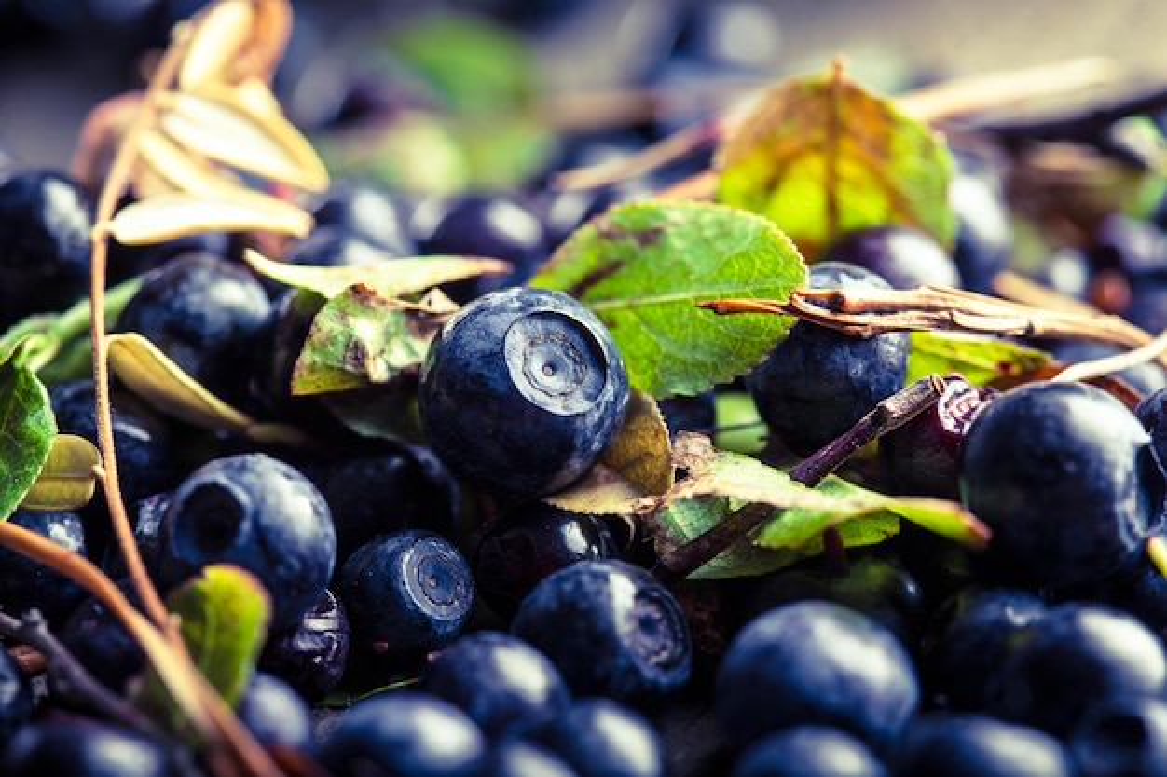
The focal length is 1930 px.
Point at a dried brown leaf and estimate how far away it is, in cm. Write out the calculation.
Location: (207, 217)
Endpoints: (110, 222), (310, 215)
Size in the image = sqrt((310 - 110)**2 + (222 - 215)**2) = 200 px
Actual size ~ 1.0 cm
Depth = focal length * actual size / size in the image = 1930 * 1.0 / 200 = 9.7 cm
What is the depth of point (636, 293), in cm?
9.3
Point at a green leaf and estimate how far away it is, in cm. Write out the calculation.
Location: (791, 513)
Endpoints: (645, 502), (985, 528)
Size in the image = sqrt((985 - 645)**2 + (528 - 502)**2) = 341 px
Actual size ~ 1.4 cm
Depth = focal length * actual size / size in the image = 1930 * 1.4 / 341 = 7.9 cm
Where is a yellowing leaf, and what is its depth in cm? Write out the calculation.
Location: (377, 274)
Endpoints: (256, 271), (509, 271)
Size in the image = 509 - 256 = 253 px
Actual size ~ 1.2 cm
Depth = focal length * actual size / size in the image = 1930 * 1.2 / 253 = 9.2 cm
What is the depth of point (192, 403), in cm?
9.2
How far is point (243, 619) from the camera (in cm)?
7.3
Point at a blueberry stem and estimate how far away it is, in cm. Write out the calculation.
Location: (806, 476)
Endpoints: (660, 576), (944, 382)
Size in the image = sqrt((944 - 660)**2 + (576 - 382)**2) = 344 px
Actual size ~ 1.5 cm
Depth = focal length * actual size / size in the image = 1930 * 1.5 / 344 = 8.4 cm
